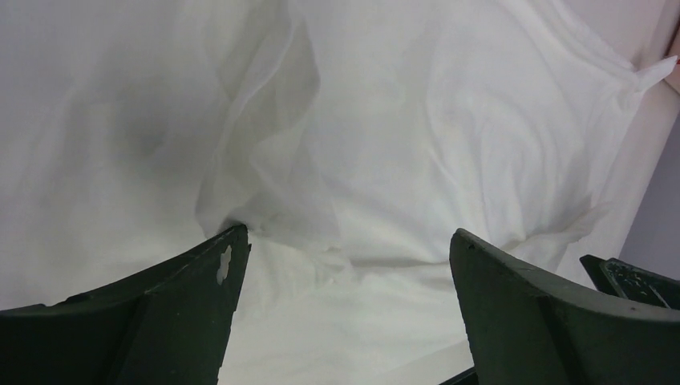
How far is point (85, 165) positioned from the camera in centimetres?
13.3

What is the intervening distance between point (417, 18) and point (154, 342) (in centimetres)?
20.2

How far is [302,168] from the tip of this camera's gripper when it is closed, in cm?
5.7

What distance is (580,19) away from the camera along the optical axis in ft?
1.000

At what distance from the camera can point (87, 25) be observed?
0.121 meters

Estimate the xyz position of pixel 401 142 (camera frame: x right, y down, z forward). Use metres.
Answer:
(0.036, -0.032, 0.225)

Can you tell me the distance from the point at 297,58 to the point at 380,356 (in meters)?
0.242

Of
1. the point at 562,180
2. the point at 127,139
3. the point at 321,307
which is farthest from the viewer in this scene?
the point at 562,180

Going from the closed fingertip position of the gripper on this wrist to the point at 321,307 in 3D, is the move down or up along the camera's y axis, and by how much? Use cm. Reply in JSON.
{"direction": "down", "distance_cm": 5.7}

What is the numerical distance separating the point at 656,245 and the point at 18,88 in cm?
86.7

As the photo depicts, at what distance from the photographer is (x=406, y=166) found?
0.235m

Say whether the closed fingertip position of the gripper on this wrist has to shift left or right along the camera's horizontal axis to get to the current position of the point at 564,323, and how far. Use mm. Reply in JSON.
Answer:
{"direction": "right", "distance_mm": 44}

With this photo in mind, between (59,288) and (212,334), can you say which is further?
(59,288)

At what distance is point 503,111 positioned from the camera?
279mm

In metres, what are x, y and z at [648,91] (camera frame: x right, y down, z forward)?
(0.400, -0.134, 0.453)

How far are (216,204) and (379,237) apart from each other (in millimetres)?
117

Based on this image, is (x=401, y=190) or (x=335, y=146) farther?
(x=401, y=190)

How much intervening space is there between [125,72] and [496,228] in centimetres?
31.5

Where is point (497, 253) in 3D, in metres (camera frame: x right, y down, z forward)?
(0.049, 0.020, 0.111)

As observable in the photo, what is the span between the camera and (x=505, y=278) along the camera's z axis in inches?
3.76

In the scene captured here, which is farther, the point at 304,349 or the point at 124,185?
the point at 304,349

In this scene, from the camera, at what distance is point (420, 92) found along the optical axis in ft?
0.725

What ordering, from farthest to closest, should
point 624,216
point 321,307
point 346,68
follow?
point 624,216 → point 321,307 → point 346,68

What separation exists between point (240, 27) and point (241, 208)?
0.278 feet

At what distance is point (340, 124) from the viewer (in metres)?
0.194

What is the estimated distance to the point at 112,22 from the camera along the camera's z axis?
0.125 m

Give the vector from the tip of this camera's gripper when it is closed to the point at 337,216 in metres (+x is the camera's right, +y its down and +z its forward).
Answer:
(-0.005, -0.004, 0.065)
